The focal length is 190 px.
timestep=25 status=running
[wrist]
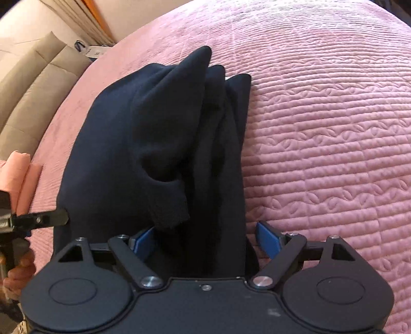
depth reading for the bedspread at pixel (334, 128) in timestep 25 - 167 mm
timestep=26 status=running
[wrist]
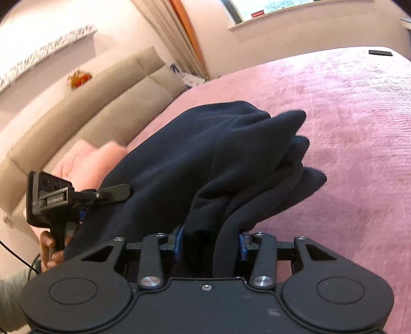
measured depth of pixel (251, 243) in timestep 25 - 138 mm
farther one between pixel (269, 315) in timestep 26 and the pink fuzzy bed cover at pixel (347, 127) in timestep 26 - The pink fuzzy bed cover at pixel (347, 127) in timestep 26
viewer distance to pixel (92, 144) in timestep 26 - 1099 mm
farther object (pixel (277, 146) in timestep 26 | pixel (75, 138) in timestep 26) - Pixel (75, 138) in timestep 26
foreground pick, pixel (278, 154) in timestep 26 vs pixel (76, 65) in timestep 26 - Pixel (278, 154) in timestep 26
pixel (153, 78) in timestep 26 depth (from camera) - 1531 mm
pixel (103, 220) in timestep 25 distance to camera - 151 mm
